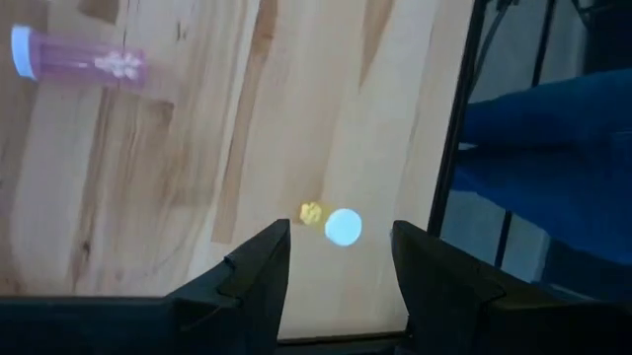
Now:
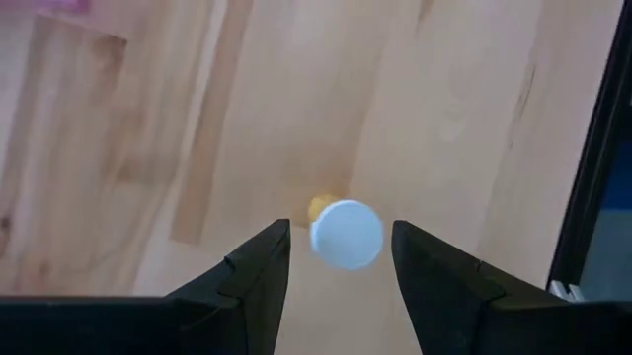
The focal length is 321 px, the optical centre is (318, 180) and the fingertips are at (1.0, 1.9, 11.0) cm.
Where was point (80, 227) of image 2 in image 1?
[145, 242]
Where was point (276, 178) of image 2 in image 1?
[278, 194]
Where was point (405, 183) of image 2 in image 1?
[354, 189]
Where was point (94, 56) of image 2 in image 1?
[149, 116]
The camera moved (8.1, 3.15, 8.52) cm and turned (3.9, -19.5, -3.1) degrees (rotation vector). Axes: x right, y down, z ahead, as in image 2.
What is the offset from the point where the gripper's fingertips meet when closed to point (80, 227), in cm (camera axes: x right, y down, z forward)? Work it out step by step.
Match in image 1: (145, 242)
Lens distortion: small
Corrected for the turn = (145, 242) rotated by (-3.9, 19.5, 3.1) degrees = (264, 251)
Parallax in x = 264 - 80 = 184 px
Pixels from centre = 264 - 318 = -54 px
Depth = (focal length * move right - pixels from centre * move ahead) / parallax = (321 * 8.1 - (-54) * 8.52) / 184 = (2600.1 - (-460.08)) / 184 = 3060.18 / 184 = 16.6 cm
Right of the camera: about -12.5 cm
Down from the camera: about 2.5 cm
Offset = (right, down, depth) - fingertips = (-12.5, 2.5, 16.6) - (1.0, 1.9, 11.0) = (-13.5, 0.6, 5.6) cm
If I closed now, would that point be between the fingertips? no
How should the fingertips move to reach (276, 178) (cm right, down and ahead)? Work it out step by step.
Match in image 1: (278, 194)
Lens distortion: small
Corrected for the turn = (278, 194) rotated by (-3.9, 19.5, 3.1) degrees = (387, 217)
Parallax in x = 387 - 276 = 111 px
Pixels from centre = 387 - 318 = 69 px
Depth = (focal length * move right - pixels from centre * move ahead) / parallax = (321 * 8.1 - 69 * 8.52) / 111 = (2600.1 - 587.88) / 111 = 2012.22 / 111 = 18.1 cm
Right of the camera = (x - centre x) * depth / focal length = (276 - 318) * 18.1 / 321 = -2.4 cm
Down from the camera = (y - centre y) * depth / focal length = (178 - 180) * 18.1 / 321 = -0.1 cm
Offset = (right, down, depth) - fingertips = (-2.4, -0.1, 18.1) - (1.0, 1.9, 11.0) = (-3.4, -2.0, 7.1) cm
If I closed now, would that point be between the fingertips? no
